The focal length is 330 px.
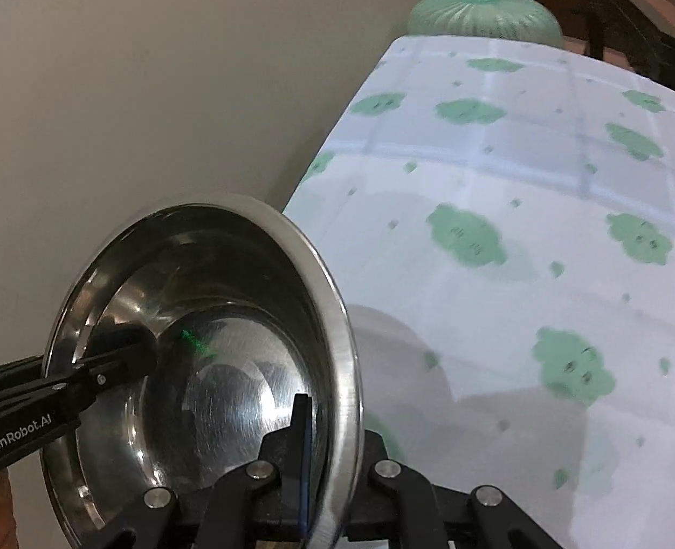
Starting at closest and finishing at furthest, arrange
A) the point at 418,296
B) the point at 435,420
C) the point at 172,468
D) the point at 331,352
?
the point at 331,352
the point at 172,468
the point at 435,420
the point at 418,296

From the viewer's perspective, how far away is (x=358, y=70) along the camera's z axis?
2.758 ft

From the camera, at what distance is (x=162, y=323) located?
16.6 cm

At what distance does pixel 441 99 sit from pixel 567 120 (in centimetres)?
13.9

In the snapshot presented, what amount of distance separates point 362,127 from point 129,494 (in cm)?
37.6

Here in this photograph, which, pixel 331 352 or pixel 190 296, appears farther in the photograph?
pixel 190 296

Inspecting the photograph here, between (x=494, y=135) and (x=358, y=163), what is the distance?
0.135 m

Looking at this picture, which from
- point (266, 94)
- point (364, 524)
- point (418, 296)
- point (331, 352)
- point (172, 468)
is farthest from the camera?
point (266, 94)

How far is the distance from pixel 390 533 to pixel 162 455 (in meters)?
0.146

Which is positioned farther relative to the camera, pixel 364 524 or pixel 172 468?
pixel 172 468

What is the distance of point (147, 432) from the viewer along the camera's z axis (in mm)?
151

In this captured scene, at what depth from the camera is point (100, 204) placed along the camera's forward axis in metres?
0.366

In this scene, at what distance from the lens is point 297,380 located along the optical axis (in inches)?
5.44

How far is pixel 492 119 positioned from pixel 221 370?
1.049 ft

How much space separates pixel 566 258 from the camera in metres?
0.199

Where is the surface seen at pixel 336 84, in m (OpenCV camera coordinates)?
(0.004, -0.499, 0.767)

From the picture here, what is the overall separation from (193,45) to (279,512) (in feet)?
2.005

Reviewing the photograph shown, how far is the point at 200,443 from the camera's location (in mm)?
144

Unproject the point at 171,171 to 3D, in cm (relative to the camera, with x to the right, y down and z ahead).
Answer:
(-25.5, -17.0, 45.9)

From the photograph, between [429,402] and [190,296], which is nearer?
[190,296]

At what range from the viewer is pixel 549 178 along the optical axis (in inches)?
9.09

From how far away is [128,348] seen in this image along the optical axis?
0.146 metres

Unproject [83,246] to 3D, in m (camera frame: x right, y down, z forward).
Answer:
(-0.342, -0.050, 0.355)
